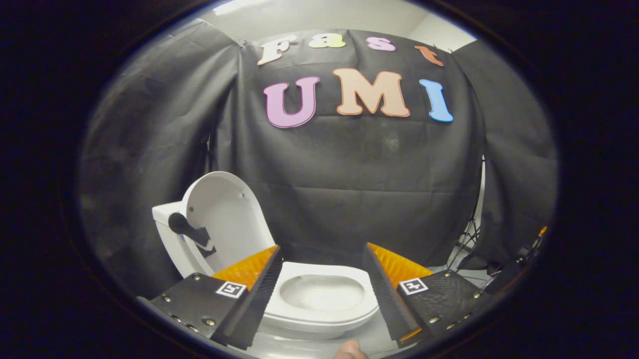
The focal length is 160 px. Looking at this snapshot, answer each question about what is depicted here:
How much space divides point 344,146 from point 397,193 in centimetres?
34.4

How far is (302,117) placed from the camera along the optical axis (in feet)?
2.434

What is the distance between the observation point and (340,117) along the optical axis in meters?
0.703

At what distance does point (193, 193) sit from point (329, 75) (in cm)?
84.9

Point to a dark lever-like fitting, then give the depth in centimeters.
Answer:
(187,229), 24.9 centimeters

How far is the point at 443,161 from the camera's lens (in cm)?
62.5

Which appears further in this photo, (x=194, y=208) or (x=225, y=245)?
(x=225, y=245)

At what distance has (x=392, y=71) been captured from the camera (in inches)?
23.71

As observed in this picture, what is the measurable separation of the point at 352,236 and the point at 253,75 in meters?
1.254

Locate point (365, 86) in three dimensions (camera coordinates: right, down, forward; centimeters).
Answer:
(20.1, -55.9, 64.2)

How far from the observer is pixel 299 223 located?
0.789 meters

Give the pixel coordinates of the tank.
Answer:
(162, 214)

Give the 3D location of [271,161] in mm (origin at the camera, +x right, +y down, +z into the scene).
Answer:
(-269, -143, 789)

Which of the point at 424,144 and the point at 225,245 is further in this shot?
the point at 424,144

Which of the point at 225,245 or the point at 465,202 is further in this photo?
the point at 465,202

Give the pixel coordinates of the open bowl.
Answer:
(322,293)

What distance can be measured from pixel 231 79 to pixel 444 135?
1.285 meters

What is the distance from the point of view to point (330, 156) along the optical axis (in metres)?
0.736

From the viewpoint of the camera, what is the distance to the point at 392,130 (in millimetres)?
663

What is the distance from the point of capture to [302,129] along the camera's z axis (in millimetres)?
751

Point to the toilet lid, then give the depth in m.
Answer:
[226,220], 0.428 m
